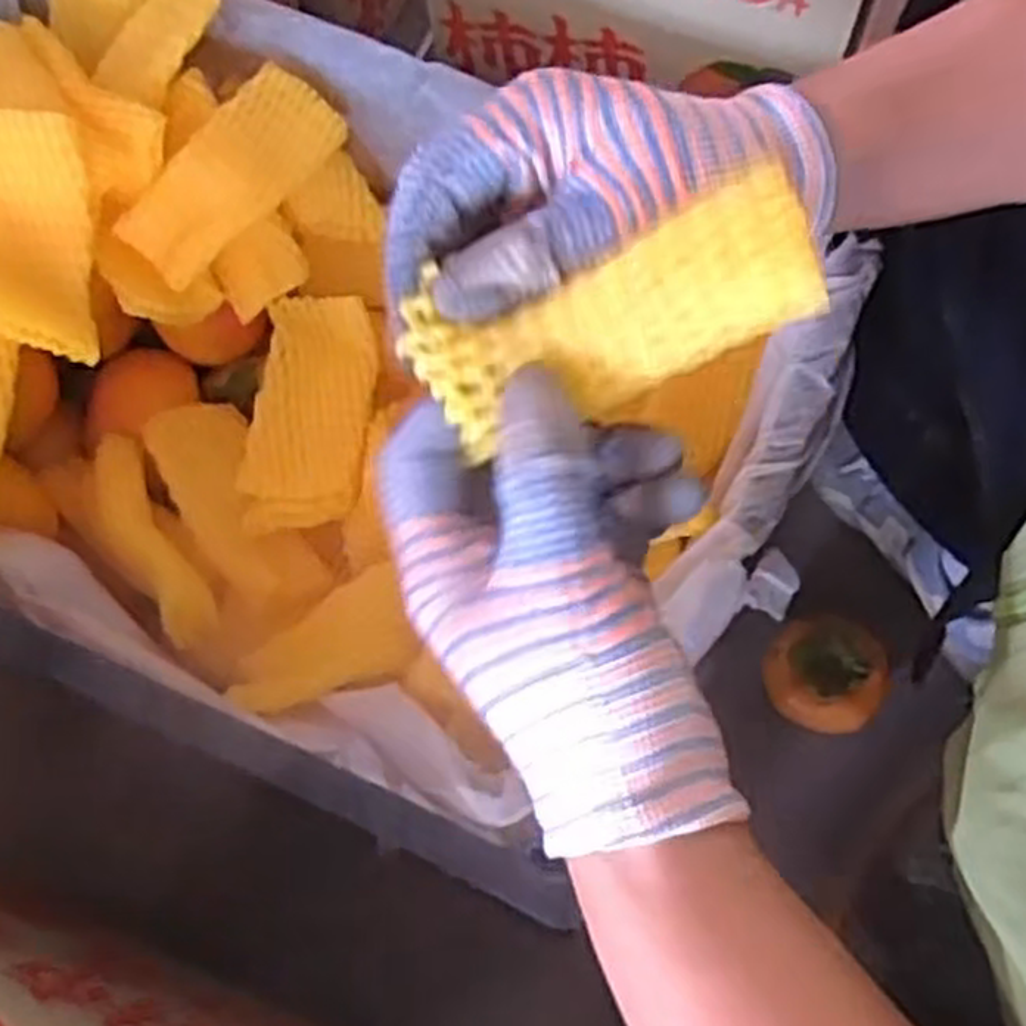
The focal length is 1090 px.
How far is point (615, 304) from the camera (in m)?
0.285
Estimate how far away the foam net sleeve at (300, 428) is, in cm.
54.4
